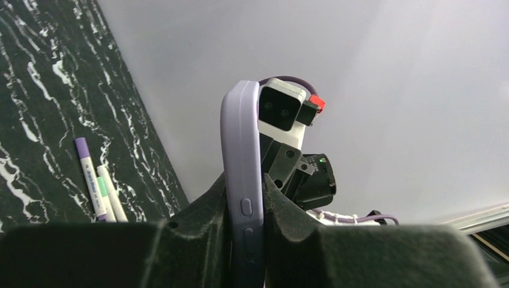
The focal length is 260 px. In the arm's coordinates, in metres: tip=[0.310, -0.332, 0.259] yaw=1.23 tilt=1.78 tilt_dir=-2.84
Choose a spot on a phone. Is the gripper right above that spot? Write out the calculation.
Phone: at (239, 105)
Where the gripper would land: left of the picture
Offset right in the picture ≈ -0.041 m (measured in the arm's xy plane; from this camera angle, the point appears right of the landing spot)
Offset up in the picture ≈ -0.055 m
Picture right, in the arm's axes = (cos(yaw), sin(yaw)) = (cos(1.23), sin(1.23)) = (0.334, 0.942)
Picture up, in the arm's axes = (-sin(yaw), cos(yaw)) = (-0.942, 0.334)
Move = offset right · picture right + offset up · picture up = -0.041 · (0.334, 0.942) + (-0.055) · (-0.942, 0.334) = (0.038, -0.057) m
Goal = tip + move = (0.310, -0.332) + (0.038, -0.057) = (0.348, -0.389) m
Distance to move = √(0.038² + (-0.057)²) = 0.069 m
Lined up (within 0.02 m)? 0.069 ≥ 0.02, so no
